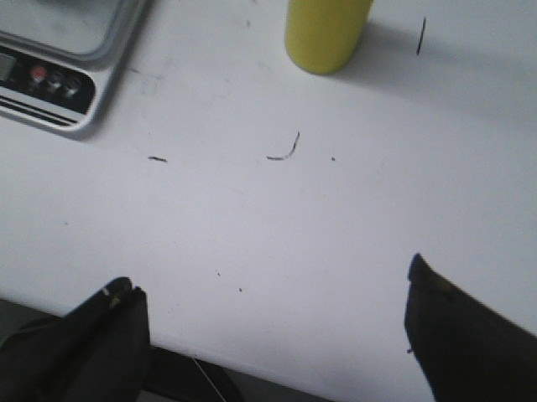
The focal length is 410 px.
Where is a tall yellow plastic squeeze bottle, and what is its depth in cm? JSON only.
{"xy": [323, 29], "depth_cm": 30.7}
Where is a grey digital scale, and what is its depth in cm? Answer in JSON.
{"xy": [62, 46], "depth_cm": 32.5}
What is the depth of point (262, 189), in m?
0.341
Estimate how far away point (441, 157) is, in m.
0.354
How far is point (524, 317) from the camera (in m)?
0.322
